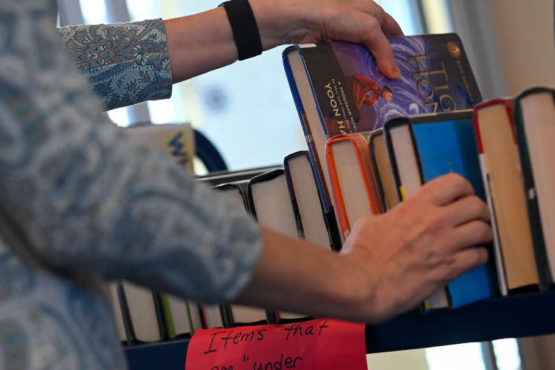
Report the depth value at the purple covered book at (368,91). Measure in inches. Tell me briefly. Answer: 48.8 in from the camera.
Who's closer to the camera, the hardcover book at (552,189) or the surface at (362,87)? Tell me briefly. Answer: The nearer one is the hardcover book at (552,189).
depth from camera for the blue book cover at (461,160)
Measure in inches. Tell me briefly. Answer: I'd estimate 41.6 in.
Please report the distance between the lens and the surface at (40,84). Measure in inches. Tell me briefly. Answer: 29.3 in, roughly.
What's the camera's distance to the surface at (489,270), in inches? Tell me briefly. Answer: Roughly 41.3 in.
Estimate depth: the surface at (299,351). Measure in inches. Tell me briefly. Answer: 45.2 in, roughly.
